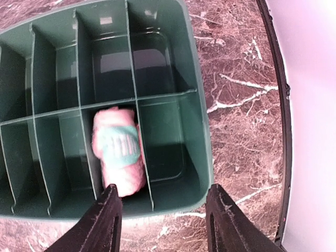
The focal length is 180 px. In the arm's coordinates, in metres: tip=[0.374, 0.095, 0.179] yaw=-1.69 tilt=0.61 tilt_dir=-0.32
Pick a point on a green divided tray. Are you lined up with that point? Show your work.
Green divided tray: at (202, 105)
Going straight down, the gripper lands at: (149, 147)
Offset right in the image ≈ 0.047 m
Offset up in the image ≈ 0.049 m
Image right, in the arm's axes = (cos(yaw), sin(yaw)) = (cos(-1.69), sin(-1.69)) = (-0.119, -0.993)
Image up, in the arm's axes = (-sin(yaw), cos(yaw)) = (0.993, -0.119)
Move = offset right · image right + offset up · image up = 0.047 · (-0.119, -0.993) + 0.049 · (0.993, -0.119) = (0.043, -0.053) m
Goal = tip + move = (0.374, 0.095) + (0.043, -0.053) = (0.417, 0.042) m
Distance to move = √(0.043² + (-0.053)²) = 0.068 m
Lined up (within 0.02 m)? 0.068 ≥ 0.02, so no
